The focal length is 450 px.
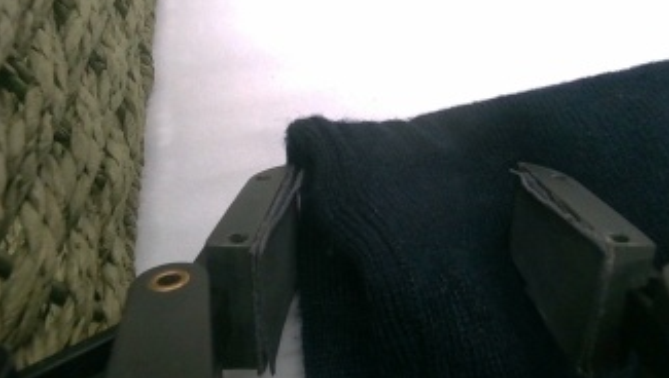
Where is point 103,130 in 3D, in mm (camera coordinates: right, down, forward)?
(-47, -12, 94)

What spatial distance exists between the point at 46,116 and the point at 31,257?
0.02 metres

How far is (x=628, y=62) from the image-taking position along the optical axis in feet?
0.45

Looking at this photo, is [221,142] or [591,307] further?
[221,142]

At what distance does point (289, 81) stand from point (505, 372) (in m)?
0.10

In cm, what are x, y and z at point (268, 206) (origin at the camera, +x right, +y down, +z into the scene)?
(-1.2, 0.3, 8.2)

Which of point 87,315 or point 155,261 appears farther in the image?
point 155,261

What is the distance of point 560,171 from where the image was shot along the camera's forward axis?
3.89 inches

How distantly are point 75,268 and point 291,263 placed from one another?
3.6 cm

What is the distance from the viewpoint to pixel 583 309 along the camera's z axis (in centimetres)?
6.9

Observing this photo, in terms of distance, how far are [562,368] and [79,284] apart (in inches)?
3.40

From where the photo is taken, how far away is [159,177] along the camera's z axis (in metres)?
0.12

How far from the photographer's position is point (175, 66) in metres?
0.14

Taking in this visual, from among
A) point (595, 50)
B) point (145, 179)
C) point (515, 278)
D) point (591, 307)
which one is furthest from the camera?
point (595, 50)

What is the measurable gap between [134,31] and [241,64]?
31 millimetres

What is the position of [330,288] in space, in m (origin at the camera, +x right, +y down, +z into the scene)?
(-0.001, 0.020, 0.090)

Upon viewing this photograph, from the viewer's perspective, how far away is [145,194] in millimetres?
116

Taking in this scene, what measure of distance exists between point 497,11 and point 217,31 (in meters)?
0.10

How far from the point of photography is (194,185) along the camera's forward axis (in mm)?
118

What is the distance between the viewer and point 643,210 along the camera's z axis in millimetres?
93

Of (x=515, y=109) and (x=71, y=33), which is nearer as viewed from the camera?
(x=71, y=33)

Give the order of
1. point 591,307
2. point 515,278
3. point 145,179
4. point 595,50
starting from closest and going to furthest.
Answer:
1. point 591,307
2. point 515,278
3. point 145,179
4. point 595,50

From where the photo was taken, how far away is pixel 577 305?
0.232 ft
